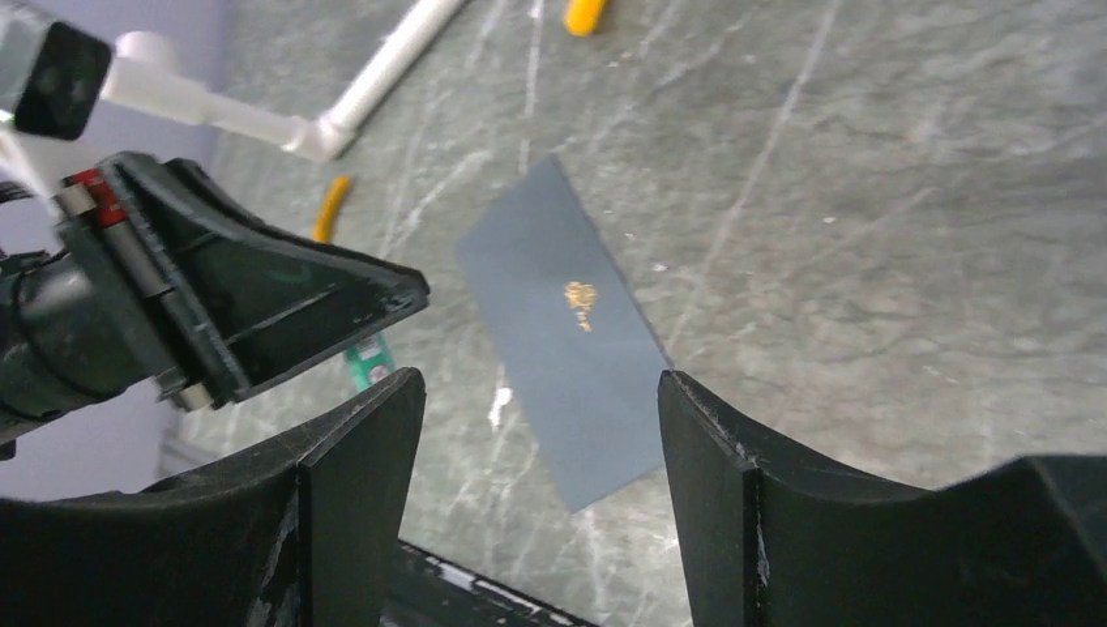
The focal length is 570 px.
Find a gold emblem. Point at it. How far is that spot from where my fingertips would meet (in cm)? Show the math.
Where the fingertips would meet: at (541, 382), depth ≈ 14.9 cm
Gold emblem: at (578, 290), depth ≈ 37.8 cm
Ahead = object depth - fingertip depth = 37.8 - 14.9 = 22.9 cm
Right of the fingertips ≈ 1.6 cm
Down from the fingertips ≈ -3.2 cm
Total distance = √(ahead² + right² + down²) = √(22.9² + 1.6² + (-3.2)²) = 23.2 cm
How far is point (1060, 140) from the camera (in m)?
0.245
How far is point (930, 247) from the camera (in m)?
0.269
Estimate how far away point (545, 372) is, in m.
0.388
